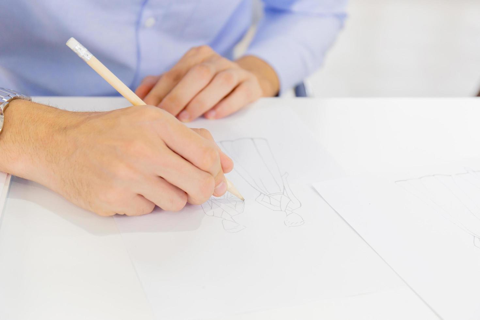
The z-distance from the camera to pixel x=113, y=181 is 45.7cm.
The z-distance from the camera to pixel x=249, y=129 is 58.4cm.
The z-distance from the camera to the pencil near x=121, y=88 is 49.0cm.
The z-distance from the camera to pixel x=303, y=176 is 52.5cm.
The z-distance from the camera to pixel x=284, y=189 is 51.1cm.
